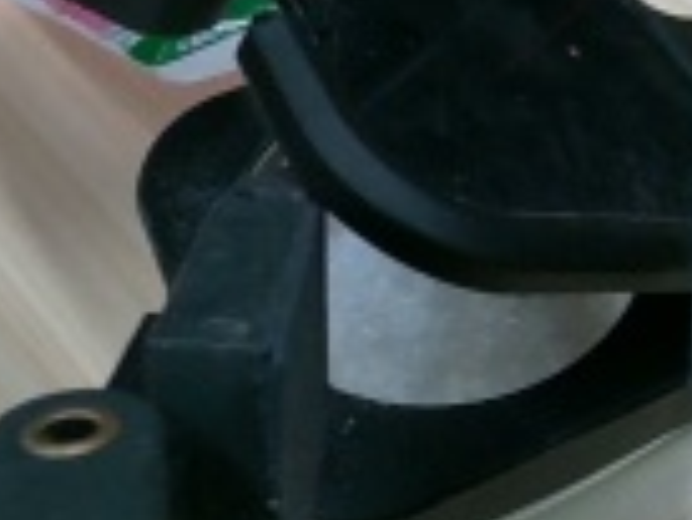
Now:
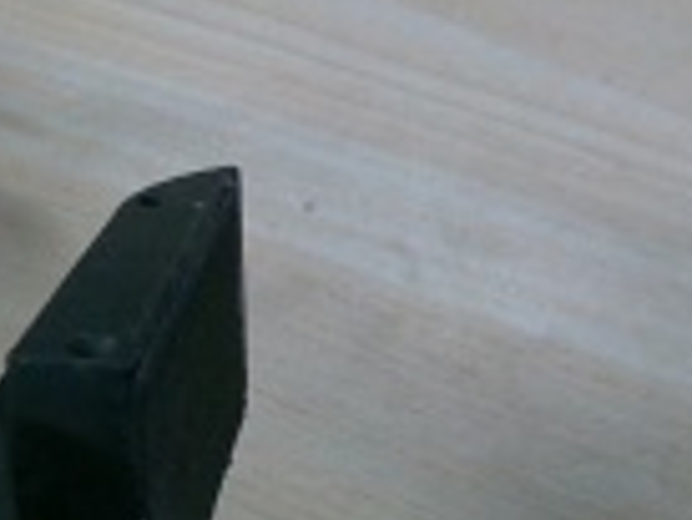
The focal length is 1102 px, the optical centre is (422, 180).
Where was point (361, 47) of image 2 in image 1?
out of view
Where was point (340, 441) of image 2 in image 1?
out of view
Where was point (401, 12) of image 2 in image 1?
out of view
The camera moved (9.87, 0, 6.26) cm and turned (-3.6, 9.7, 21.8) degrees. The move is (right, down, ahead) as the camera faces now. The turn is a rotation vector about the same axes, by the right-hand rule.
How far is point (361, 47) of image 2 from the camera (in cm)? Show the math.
In image 1: out of view, so can't triangulate
Estimated depth: about 17.9 cm
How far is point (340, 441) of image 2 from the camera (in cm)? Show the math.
In image 1: out of view, so can't triangulate
Estimated depth: about 14.4 cm
